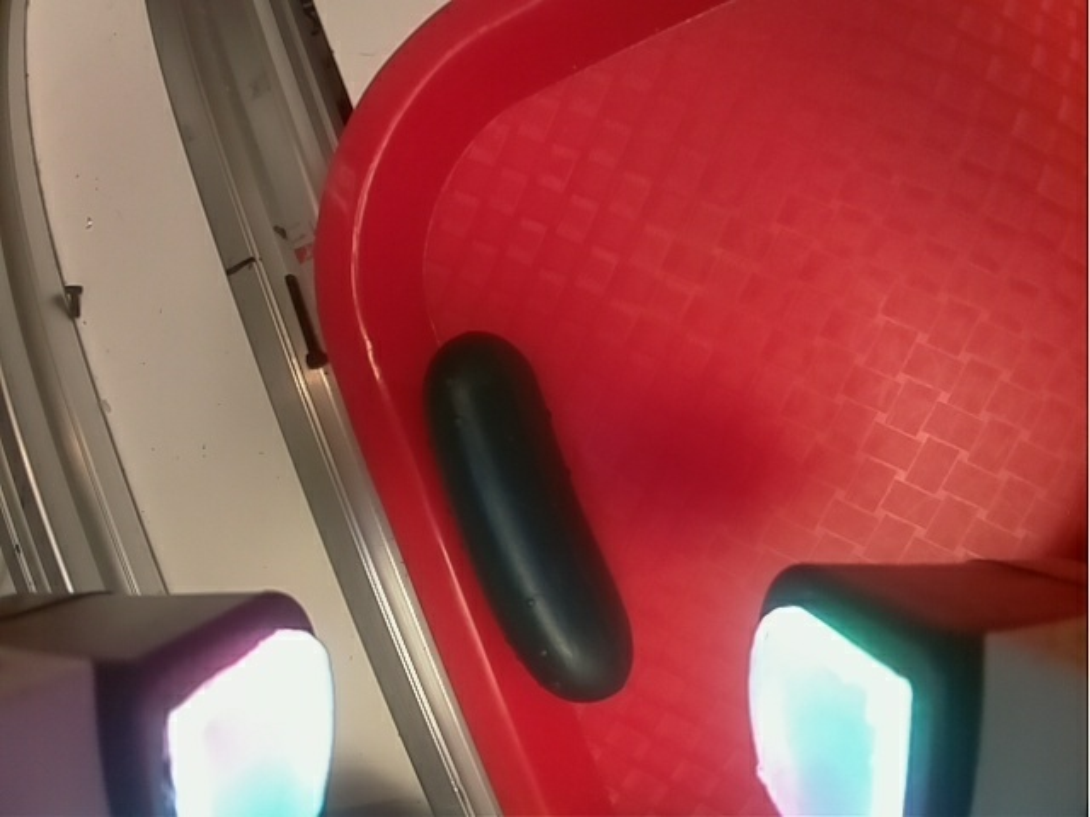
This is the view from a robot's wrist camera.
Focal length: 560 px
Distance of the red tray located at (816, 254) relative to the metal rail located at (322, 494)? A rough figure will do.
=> approximately 121 mm
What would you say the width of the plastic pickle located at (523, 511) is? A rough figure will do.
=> approximately 22 mm
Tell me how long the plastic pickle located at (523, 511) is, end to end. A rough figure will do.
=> approximately 71 mm
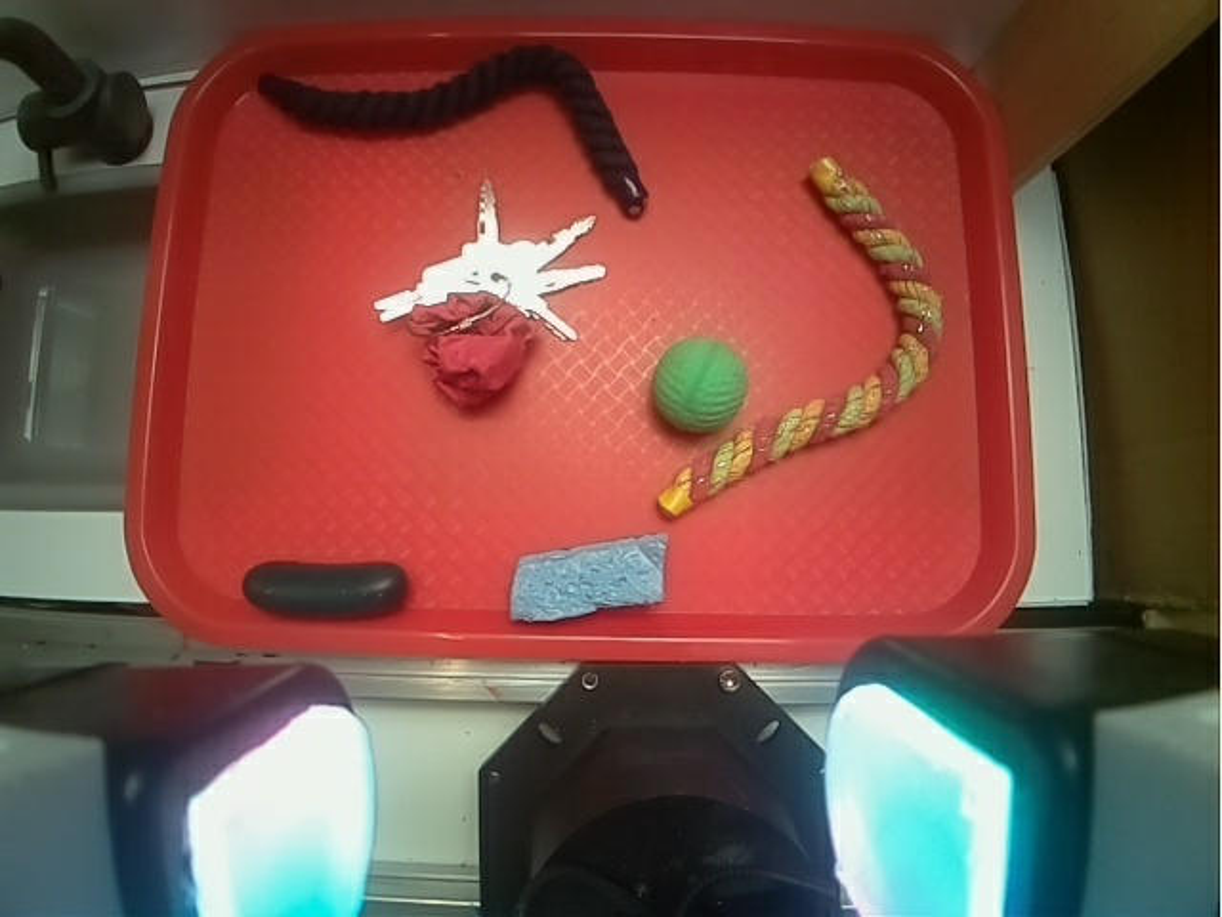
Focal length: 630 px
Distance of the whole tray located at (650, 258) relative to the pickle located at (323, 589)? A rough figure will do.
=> approximately 210 mm
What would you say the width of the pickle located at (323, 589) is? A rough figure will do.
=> approximately 23 mm
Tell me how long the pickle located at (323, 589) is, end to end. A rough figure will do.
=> approximately 70 mm
